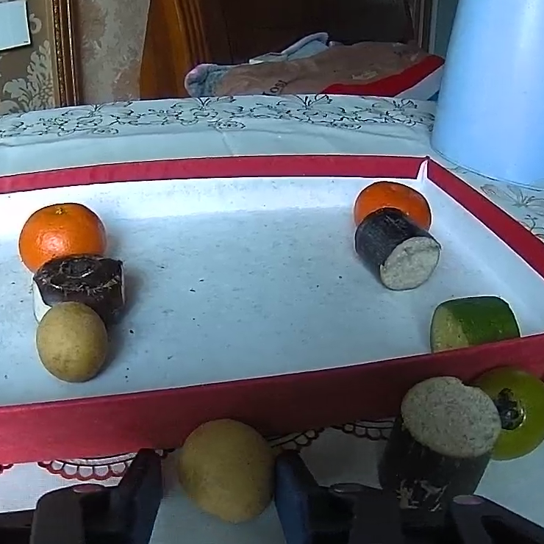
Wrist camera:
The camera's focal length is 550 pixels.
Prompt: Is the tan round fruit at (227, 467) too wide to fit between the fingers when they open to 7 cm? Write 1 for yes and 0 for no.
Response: 0

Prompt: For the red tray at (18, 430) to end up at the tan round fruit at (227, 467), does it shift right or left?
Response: Right

